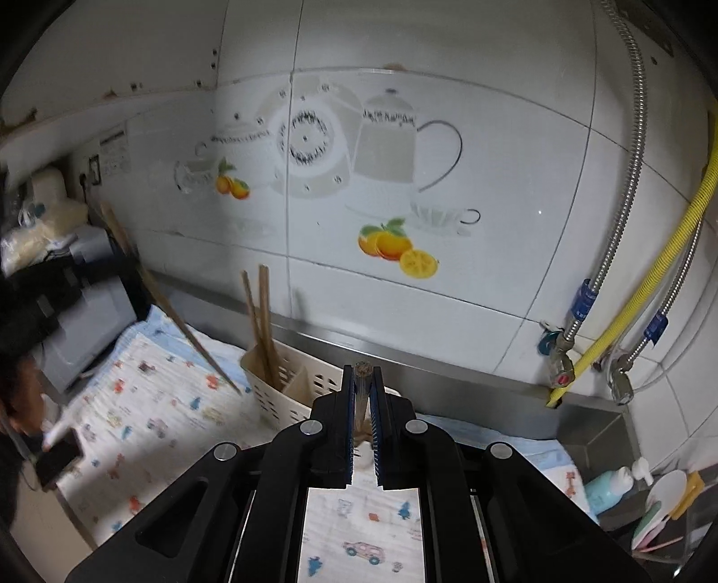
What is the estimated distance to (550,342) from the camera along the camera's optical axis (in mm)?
302

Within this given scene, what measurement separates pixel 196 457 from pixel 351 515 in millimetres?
246

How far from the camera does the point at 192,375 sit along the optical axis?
444mm

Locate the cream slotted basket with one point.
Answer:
[292,395]

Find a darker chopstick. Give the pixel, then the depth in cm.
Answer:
(361, 386), 11.4 cm

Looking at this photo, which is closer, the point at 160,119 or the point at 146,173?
the point at 160,119

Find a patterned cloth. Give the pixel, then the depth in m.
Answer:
[148, 404], 0.372 m

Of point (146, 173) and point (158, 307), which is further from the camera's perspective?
point (158, 307)

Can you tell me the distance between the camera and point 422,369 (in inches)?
15.00

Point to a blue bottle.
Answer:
(610,489)

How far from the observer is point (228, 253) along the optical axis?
0.408 m

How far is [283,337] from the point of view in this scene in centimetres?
43.0

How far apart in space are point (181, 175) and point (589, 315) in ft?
2.100

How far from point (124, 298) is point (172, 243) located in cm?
20.8

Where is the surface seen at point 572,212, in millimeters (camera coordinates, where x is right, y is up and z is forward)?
(234, 101, 220)

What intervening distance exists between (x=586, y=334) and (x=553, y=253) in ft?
0.461

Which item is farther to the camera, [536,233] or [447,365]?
[447,365]

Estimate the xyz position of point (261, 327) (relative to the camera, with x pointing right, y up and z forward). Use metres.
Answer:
(-0.124, -0.028, 0.340)

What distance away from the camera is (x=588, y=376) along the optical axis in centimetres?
31.7

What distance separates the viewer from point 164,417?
361 millimetres

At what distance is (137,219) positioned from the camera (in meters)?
0.442
